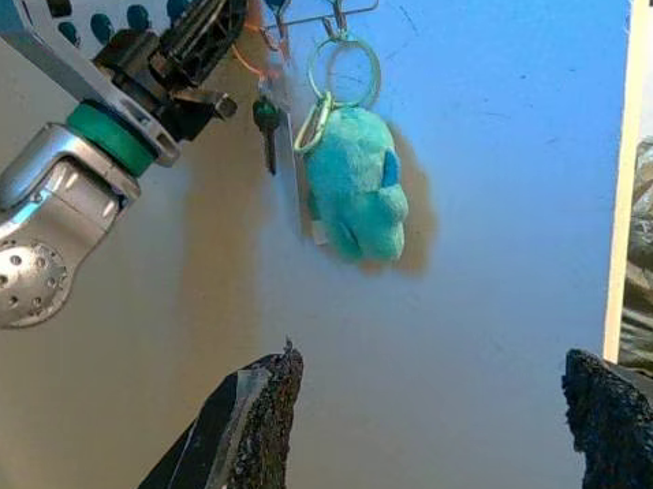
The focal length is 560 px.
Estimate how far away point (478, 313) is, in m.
0.350
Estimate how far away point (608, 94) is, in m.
0.275
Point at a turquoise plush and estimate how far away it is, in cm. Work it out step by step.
Location: (354, 167)
Opposite edges: (345, 109), (367, 260)
Apparent span = sqrt((367 - 345)**2 + (260 - 109)**2) = 153 px
Physical span ~ 9.2 cm
Distance = focal length * physical span / apparent span = 560 * 9.2 / 153 = 33.7 cm
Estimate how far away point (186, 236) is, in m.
0.441
